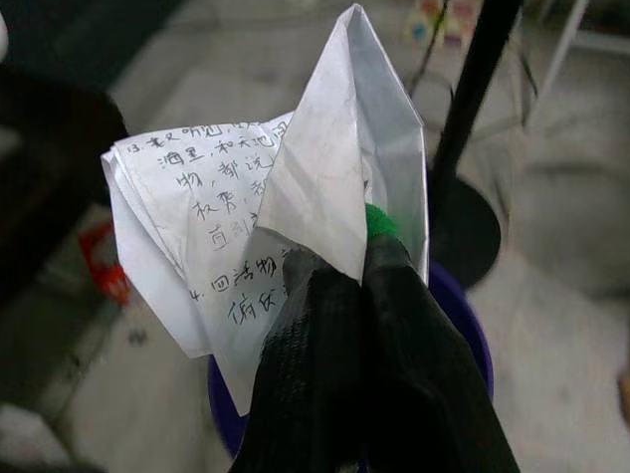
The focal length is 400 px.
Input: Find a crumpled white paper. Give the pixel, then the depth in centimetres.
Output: (286,196), 9 centimetres
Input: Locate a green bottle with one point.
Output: This photo doesn't show any green bottle.
